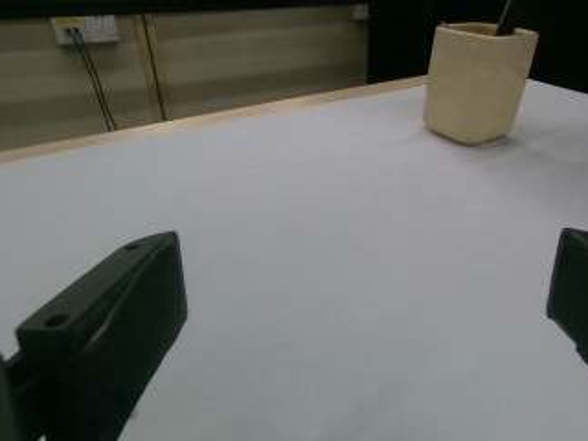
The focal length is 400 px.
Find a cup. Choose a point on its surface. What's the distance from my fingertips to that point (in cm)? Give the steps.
Where the fingertips would meet: at (361, 247), depth ≈ 11.4 cm
Cup: at (476, 83), depth ≈ 38.3 cm
Ahead = object depth - fingertip depth = 38.3 - 11.4 = 26.9 cm
Right of the fingertips ≈ 13.4 cm
Down from the fingertips ≈ -14.0 cm
Total distance = √(ahead² + right² + down²) = √(26.9² + 13.4² + (-14.0)²) = 33.2 cm
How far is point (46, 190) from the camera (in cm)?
32.5
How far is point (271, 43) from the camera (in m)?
1.54
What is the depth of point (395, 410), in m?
0.18
